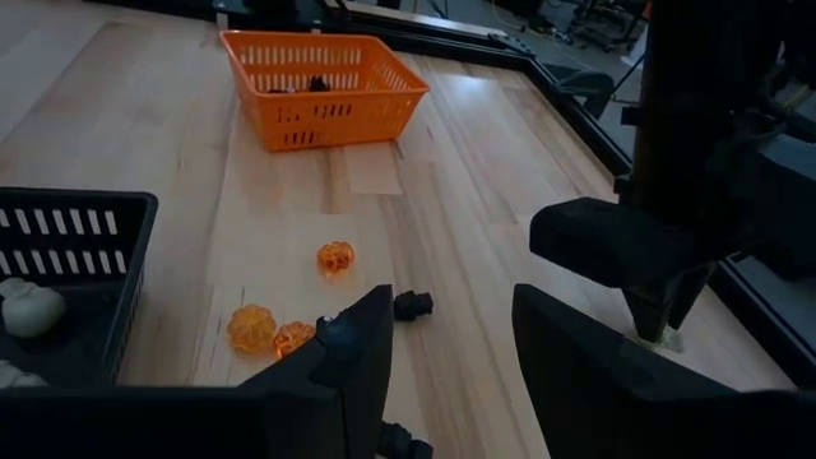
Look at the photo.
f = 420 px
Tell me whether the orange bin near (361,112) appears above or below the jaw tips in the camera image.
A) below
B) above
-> B
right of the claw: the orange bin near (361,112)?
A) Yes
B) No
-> B
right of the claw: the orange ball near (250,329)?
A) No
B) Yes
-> A
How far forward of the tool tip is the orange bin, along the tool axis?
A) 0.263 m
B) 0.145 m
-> A
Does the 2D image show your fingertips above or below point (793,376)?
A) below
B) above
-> B
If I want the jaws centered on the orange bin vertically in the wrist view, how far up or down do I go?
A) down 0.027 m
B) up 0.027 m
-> B
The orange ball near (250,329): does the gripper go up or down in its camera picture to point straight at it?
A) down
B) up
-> A
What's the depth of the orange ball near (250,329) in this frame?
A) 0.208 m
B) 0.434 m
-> A
